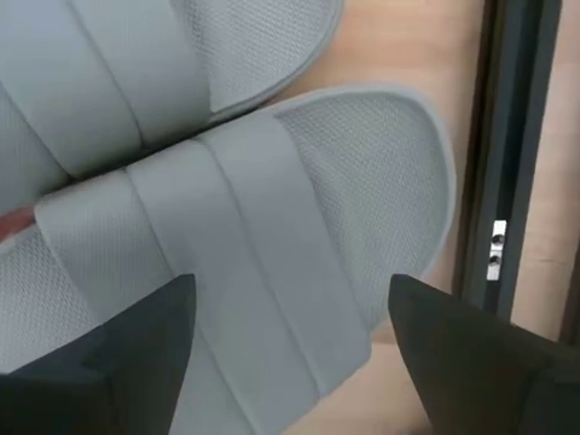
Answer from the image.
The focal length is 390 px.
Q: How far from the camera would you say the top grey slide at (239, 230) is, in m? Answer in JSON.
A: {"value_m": 0.123}
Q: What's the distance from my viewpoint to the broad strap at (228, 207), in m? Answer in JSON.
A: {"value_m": 0.120}
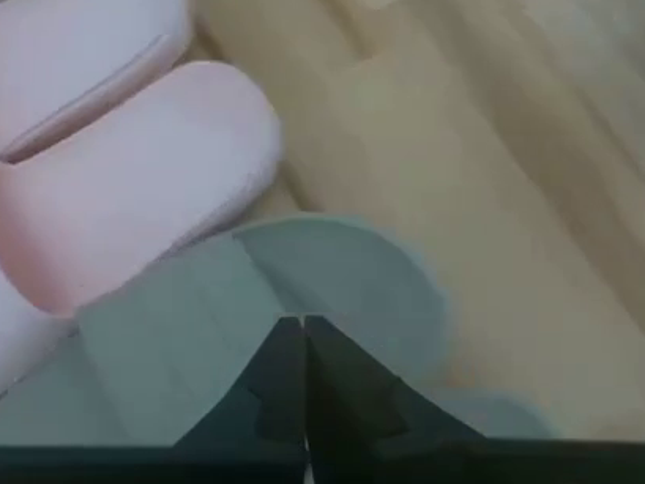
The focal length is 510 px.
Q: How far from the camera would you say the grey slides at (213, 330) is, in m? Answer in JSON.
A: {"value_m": 0.186}
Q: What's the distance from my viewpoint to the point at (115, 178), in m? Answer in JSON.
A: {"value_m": 0.230}
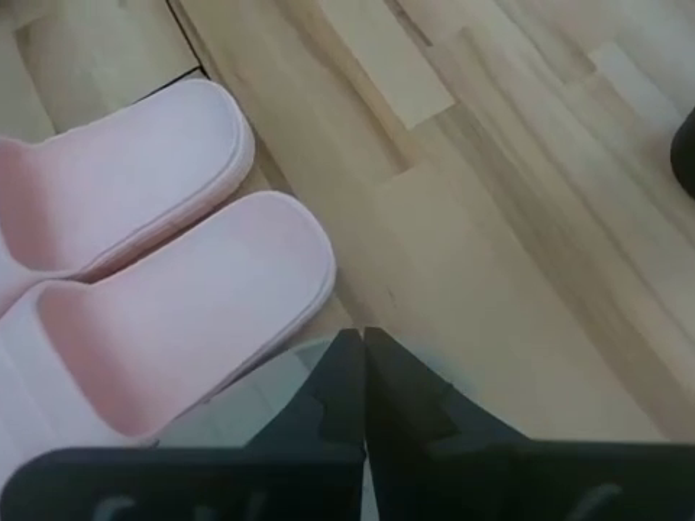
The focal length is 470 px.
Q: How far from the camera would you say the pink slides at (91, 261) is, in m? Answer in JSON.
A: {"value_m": 0.248}
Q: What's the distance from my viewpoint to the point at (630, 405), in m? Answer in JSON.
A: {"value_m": 0.292}
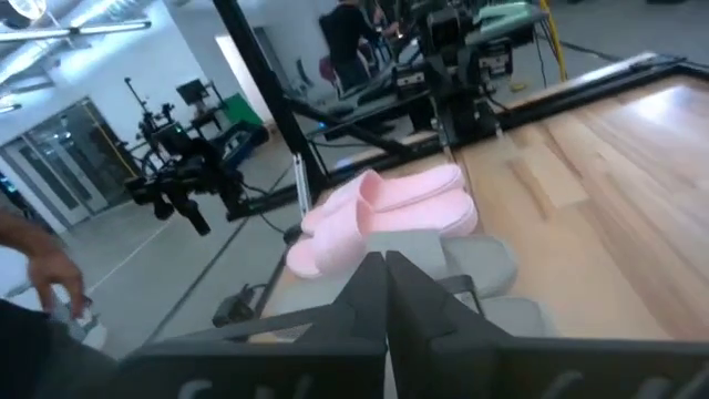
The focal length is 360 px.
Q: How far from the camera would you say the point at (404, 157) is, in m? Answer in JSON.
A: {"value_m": 0.796}
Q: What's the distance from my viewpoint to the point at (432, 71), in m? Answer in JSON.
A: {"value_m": 0.556}
